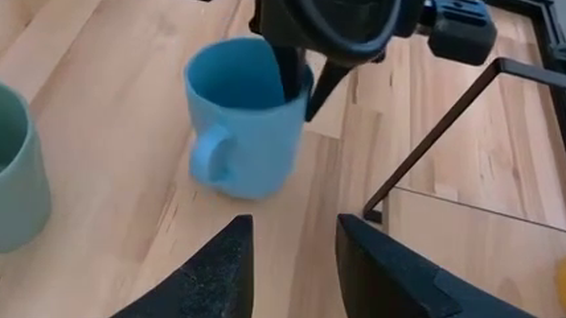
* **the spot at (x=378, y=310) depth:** 0.079 metres
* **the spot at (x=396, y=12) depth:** 0.172 metres
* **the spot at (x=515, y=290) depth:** 0.317 metres
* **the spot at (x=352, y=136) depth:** 0.419 metres
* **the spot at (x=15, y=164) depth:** 0.222 metres
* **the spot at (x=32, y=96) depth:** 0.356 metres
